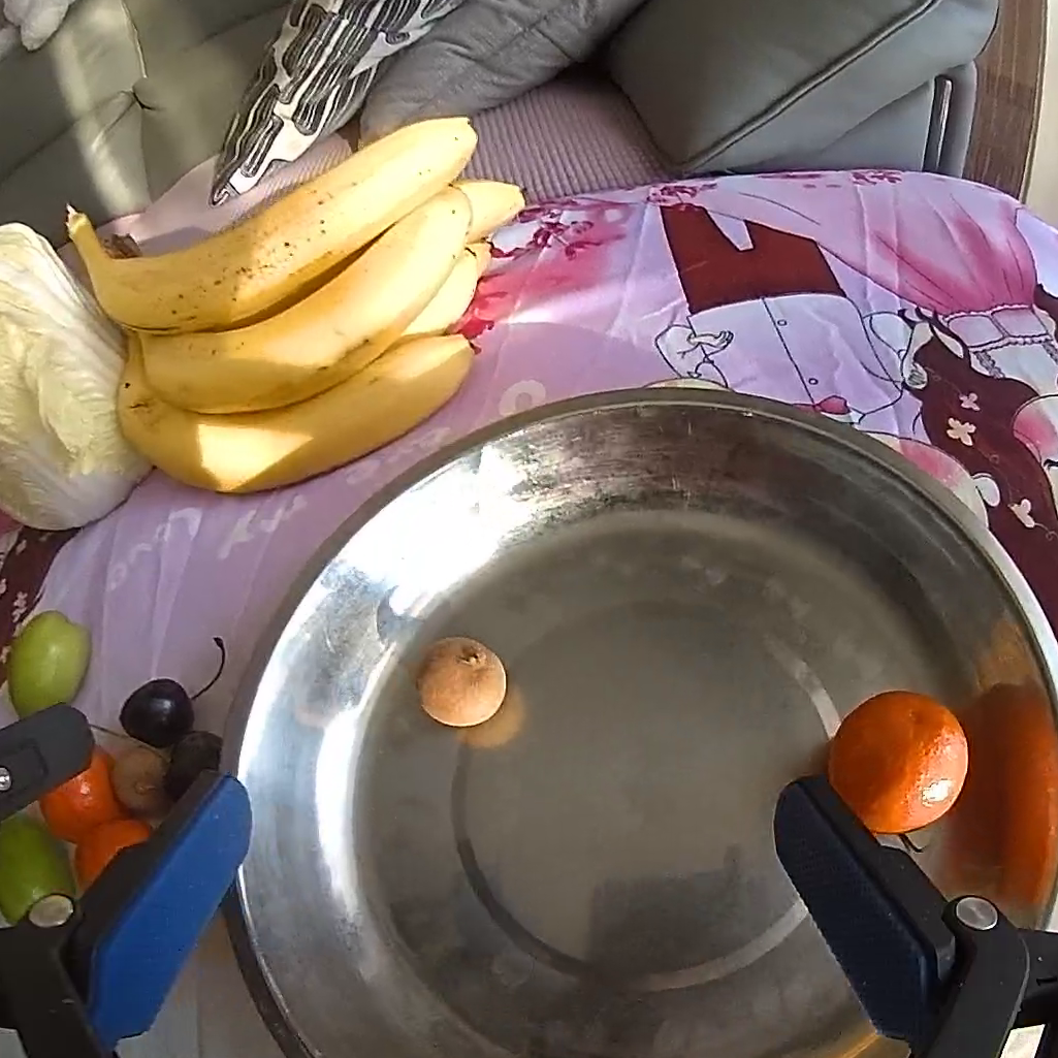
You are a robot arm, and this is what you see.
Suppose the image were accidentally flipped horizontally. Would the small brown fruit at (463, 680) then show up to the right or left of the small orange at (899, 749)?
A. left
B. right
B. right
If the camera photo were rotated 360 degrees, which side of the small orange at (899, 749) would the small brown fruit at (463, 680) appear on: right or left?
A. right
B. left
B. left
